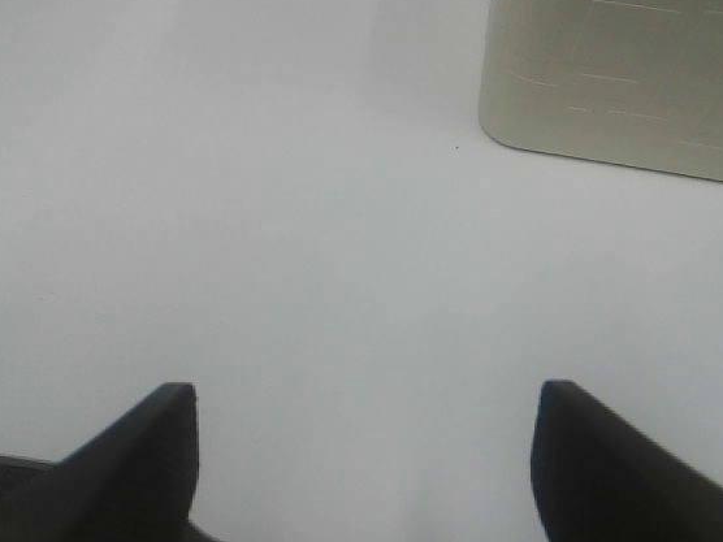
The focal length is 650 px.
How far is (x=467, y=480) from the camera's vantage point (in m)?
0.322

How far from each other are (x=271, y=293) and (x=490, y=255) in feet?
0.447

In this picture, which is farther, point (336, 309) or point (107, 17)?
point (107, 17)

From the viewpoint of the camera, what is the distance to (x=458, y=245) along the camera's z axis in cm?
40.3

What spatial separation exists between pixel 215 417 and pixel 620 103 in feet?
0.988

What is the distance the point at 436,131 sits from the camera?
0.459m

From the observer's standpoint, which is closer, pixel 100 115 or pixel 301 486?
pixel 301 486

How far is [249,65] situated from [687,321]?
34.6 centimetres

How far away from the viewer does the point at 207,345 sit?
0.355 meters

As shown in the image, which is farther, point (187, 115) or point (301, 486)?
point (187, 115)

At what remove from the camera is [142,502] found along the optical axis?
9.4 cm

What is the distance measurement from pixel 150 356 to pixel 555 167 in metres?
0.289

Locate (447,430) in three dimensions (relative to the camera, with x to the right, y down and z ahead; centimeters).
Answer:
(4.4, 8.2, 33.5)

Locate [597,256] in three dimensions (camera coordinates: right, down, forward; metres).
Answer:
(0.147, -0.009, 0.405)

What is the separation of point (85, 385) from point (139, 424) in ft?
0.870

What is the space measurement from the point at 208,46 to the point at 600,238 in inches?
12.57

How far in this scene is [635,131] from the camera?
1.371 ft

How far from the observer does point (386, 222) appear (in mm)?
411

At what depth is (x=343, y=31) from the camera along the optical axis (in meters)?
0.518

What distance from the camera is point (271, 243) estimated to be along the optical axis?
0.395 metres

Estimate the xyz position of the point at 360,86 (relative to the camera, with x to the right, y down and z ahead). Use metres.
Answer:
(0.000, -0.137, 0.482)
